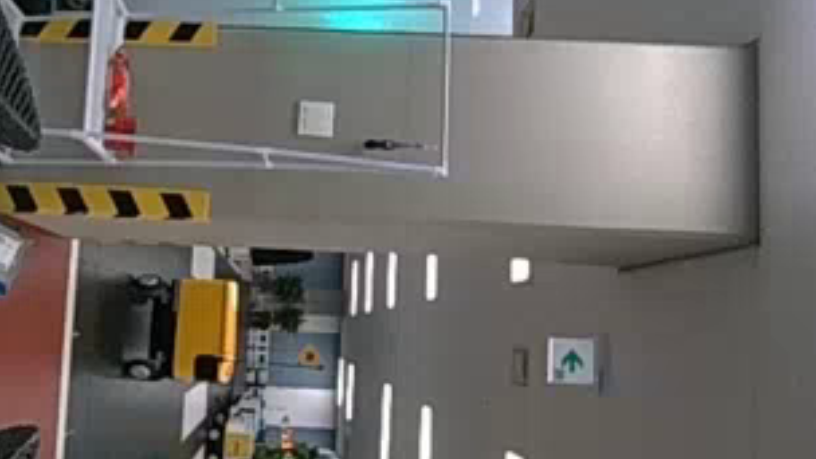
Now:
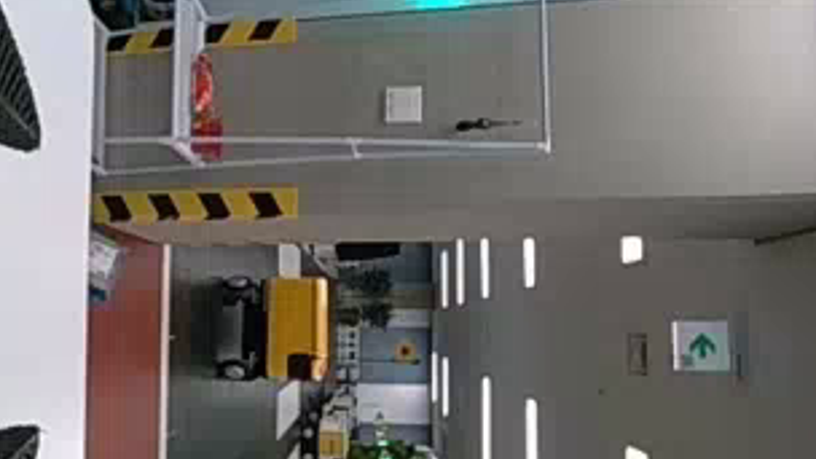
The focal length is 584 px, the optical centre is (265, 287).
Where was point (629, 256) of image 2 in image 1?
[517, 276]
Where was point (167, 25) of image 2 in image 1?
[86, 17]
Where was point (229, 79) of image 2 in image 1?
[146, 78]
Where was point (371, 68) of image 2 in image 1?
[288, 81]
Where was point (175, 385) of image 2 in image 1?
[77, 383]
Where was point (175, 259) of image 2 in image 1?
[84, 254]
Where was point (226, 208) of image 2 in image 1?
[137, 206]
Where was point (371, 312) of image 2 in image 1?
[283, 317]
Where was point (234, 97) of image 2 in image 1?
[151, 97]
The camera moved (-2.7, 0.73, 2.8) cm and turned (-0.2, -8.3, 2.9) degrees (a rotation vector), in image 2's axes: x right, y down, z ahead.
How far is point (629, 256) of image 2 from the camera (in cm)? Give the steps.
In image 1: (517, 276)
Lens distortion: small
Without the rotation = (517, 276) rotated by (0.2, 8.3, -2.9) degrees = (624, 257)
Shift in x = 624 - 629 = -5 px, too small to triangulate
Depth by eye ≈ 365.0 cm
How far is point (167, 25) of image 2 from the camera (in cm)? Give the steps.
In image 1: (86, 17)
Lens distortion: small
Without the rotation = (86, 17) rotated by (0.2, 8.3, -2.9) degrees = (162, 31)
Shift in y = 31 - 25 = 6 px, too small to triangulate
Depth by eye ≈ 215.6 cm
